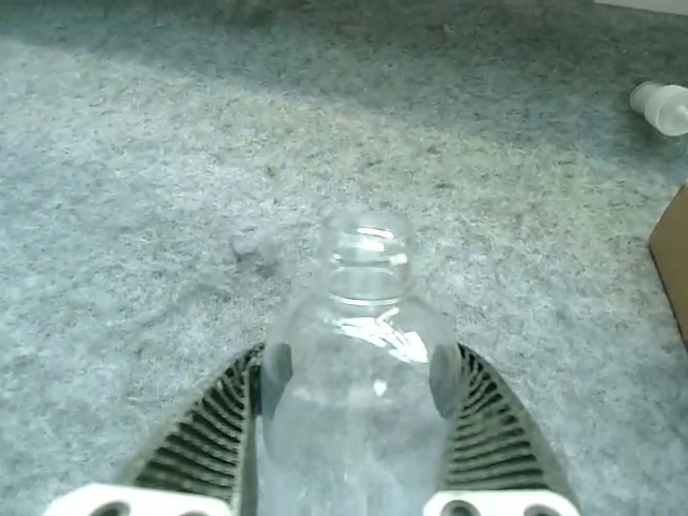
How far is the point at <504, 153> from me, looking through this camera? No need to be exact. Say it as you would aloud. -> two hundred sixty-nine millimetres
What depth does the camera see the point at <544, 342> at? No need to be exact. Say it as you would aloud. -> two hundred four millimetres
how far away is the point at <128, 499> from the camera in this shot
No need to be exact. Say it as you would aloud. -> sixty-eight millimetres
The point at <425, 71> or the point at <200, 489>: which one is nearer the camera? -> the point at <200, 489>
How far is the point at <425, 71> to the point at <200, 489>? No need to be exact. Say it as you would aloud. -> two hundred ninety-one millimetres
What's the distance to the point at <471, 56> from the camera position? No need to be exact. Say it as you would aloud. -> three hundred twenty millimetres
